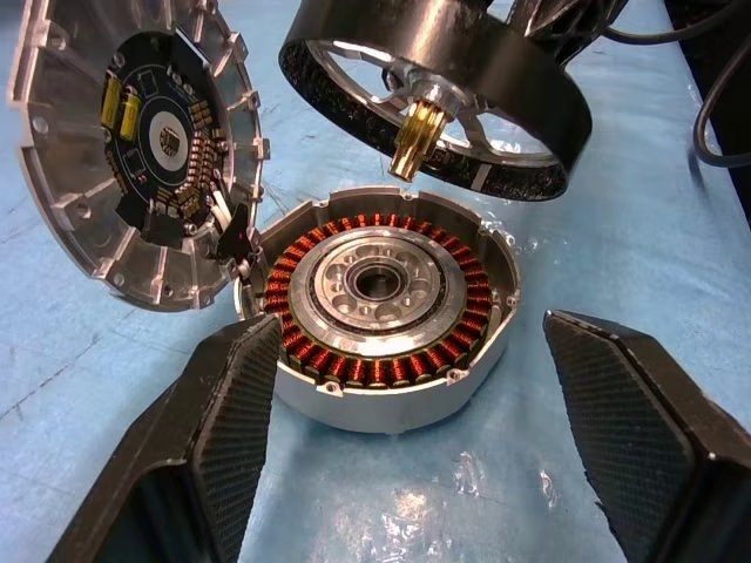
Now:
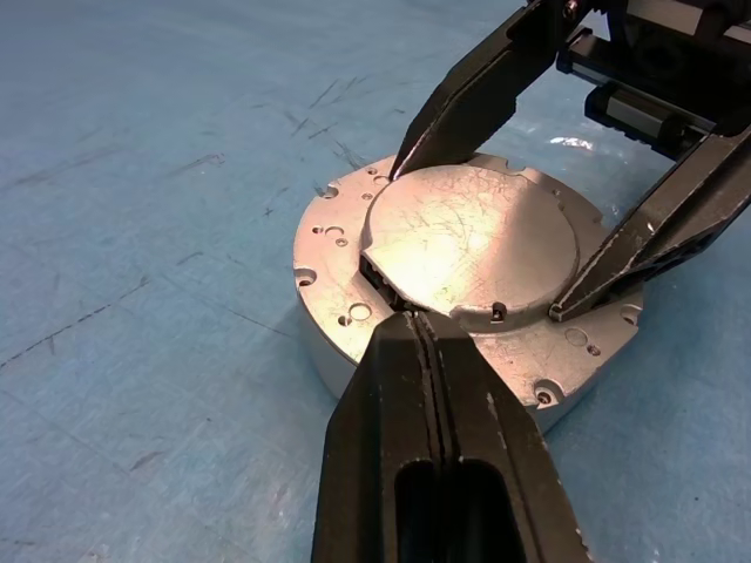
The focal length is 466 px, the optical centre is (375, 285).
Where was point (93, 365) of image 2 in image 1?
[62, 423]
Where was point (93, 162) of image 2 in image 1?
[26, 233]
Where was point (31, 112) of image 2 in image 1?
out of view
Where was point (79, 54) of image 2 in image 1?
out of view
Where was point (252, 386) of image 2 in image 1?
hidden
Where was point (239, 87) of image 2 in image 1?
hidden
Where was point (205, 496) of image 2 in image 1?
hidden
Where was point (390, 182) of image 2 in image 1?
moved
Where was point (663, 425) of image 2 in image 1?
[551, 382]
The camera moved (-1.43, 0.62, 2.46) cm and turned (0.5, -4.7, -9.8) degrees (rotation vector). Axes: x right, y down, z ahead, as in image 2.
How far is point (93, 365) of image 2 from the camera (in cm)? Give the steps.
Same point in image 1: (62, 423)
Lens distortion: small
Corrected for the turn = (62, 423) rotated by (-0.5, 4.7, 9.8) degrees = (96, 371)
Shift in y = 371 - 365 = 6 px, too small to triangulate
Depth ≈ 13.6 cm
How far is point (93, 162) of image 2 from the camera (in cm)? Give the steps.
Same point in image 1: (26, 233)
Lens distortion: small
Corrected for the turn = (26, 233) rotated by (-0.5, 4.7, 9.8) degrees = (95, 188)
Shift in y = 188 - 162 = 26 px
Pixels from centre = 188 - 285 = -97 px
Depth = (focal length · move down - pixels from centre · move ahead) / shift = (466 · 0.62 - (-97) · 2.46) / 26 = (288.92 - (-238.62)) / 26 = 527.54 / 26 = 20.3 cm
